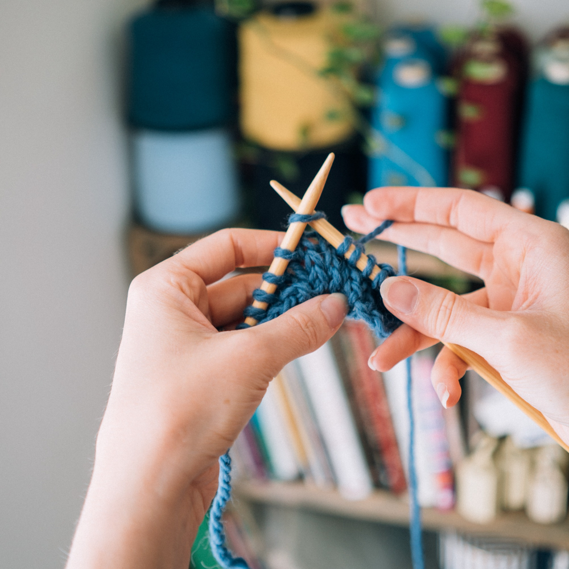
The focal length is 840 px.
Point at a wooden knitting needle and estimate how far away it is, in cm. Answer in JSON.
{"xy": [295, 231], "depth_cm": 42.2}
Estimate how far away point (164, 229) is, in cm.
59.6
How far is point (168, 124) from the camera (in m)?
0.559
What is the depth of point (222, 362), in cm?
38.2
